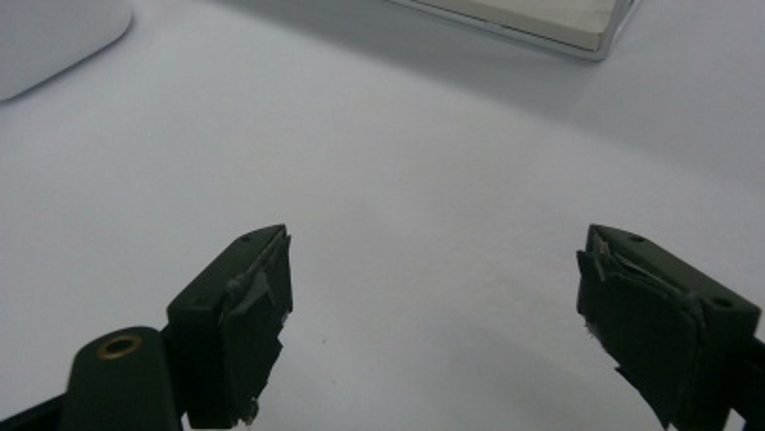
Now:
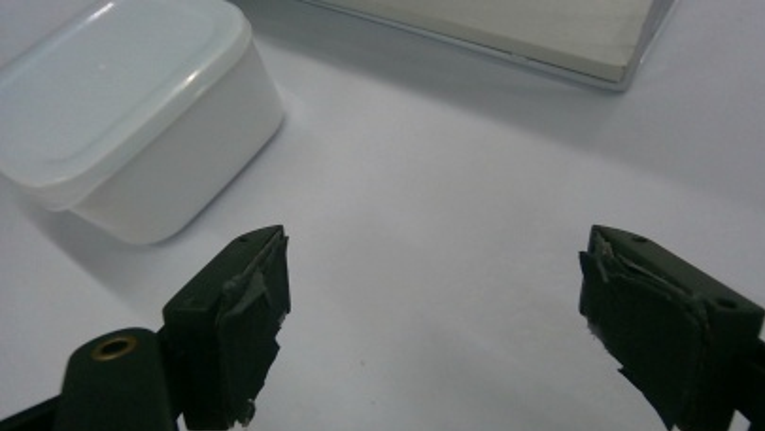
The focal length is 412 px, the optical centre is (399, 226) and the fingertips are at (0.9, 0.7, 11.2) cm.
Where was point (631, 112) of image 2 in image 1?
[609, 84]
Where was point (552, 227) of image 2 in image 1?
[532, 209]
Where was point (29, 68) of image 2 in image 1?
out of view
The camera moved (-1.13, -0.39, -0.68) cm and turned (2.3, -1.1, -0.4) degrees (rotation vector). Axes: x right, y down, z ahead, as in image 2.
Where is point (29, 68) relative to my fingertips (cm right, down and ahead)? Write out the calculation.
Same point in image 1: out of view, so can't triangulate
Depth by eye: about 20.1 cm
Right of the camera = (x - centre x) * depth / focal length = (29 - 399) * 20.1 / 412 = -18.1 cm
Down from the camera = (y - centre y) * depth / focal length = (68 - 226) * 20.1 / 412 = -7.7 cm
From the fingertips = (right, down, depth) - fingertips = (-18.1, -7.7, 20.1) - (0.9, 0.7, 11.2) = (-19.0, -8.4, 8.9) cm
Between the fingers? no
